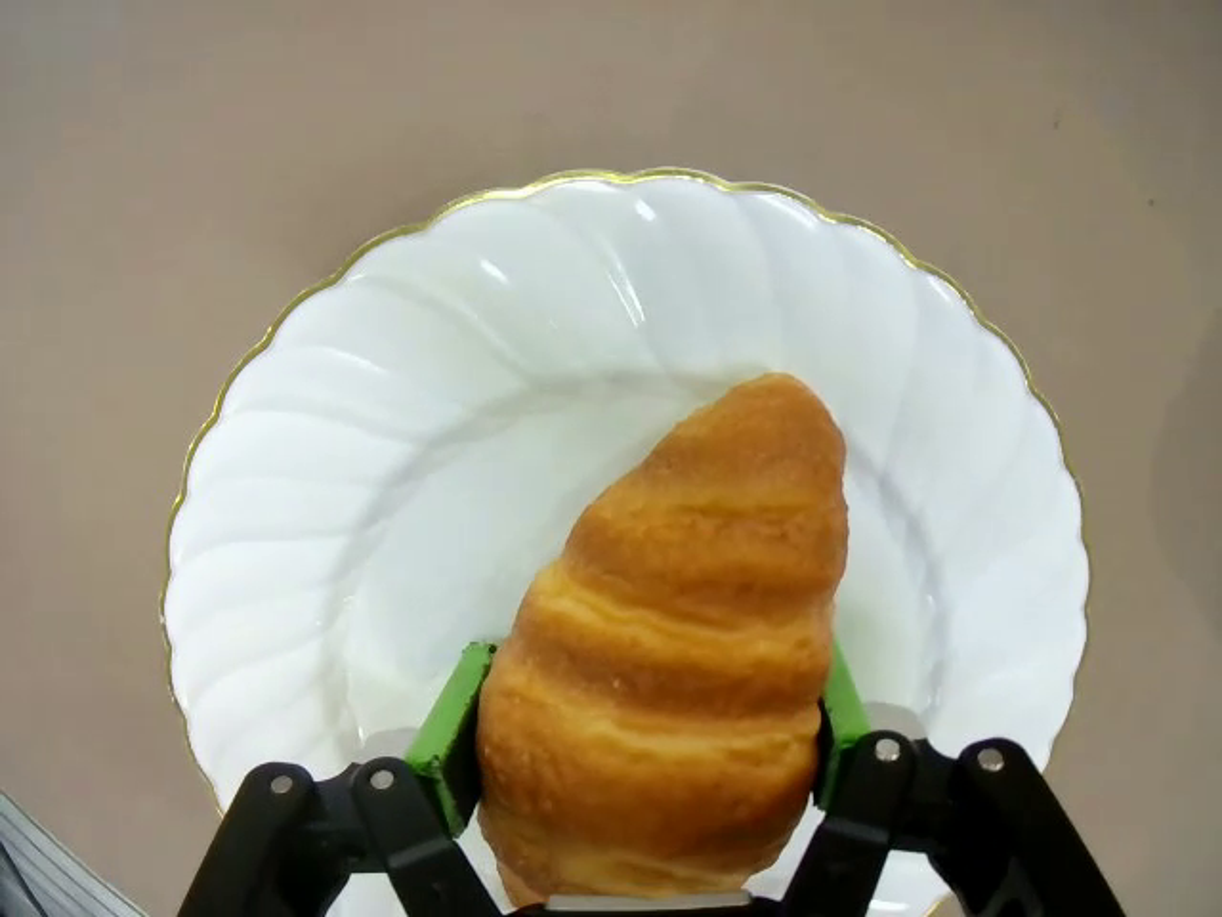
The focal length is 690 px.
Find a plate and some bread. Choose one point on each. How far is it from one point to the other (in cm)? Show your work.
Plate: at (480, 381), depth ≈ 13.2 cm
Bread: at (676, 612), depth ≈ 11.0 cm
Difference across the image ≈ 5.5 cm
Depth difference = 13.2 − 11.0 = 2.2 cm
Total distance = √(difference across the image² + depth difference²) = √(5.5² + 2.2²) = 5.9 cm
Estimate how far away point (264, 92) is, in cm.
12.7
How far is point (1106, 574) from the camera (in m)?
0.153
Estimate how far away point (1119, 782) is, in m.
0.167
